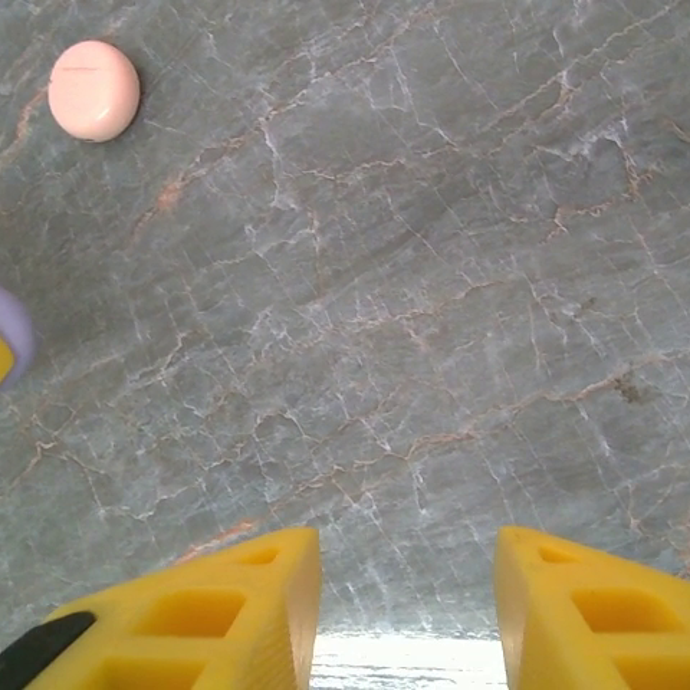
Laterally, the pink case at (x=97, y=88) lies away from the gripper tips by 154 mm to the left.
